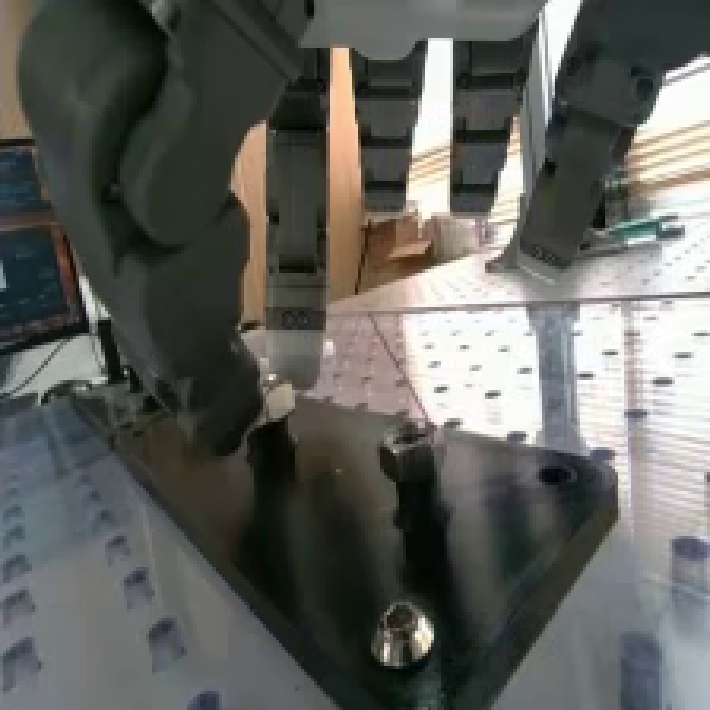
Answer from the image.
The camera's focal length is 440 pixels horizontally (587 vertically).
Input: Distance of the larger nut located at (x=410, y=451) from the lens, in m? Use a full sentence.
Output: Relative to the camera, the larger nut located at (x=410, y=451) sits at a depth of 0.085 m.
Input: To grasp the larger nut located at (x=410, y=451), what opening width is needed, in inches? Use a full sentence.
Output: The larger nut located at (x=410, y=451) has a width of 0.5 in.
